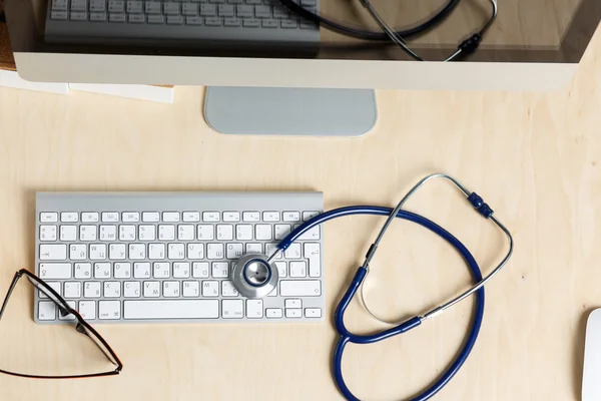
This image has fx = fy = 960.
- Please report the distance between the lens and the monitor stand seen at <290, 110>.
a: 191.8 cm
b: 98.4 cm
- b: 98.4 cm
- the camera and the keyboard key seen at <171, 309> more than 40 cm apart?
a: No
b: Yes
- b: Yes
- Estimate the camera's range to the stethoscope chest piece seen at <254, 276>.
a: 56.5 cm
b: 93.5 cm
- b: 93.5 cm
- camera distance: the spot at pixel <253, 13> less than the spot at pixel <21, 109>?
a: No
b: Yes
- b: Yes
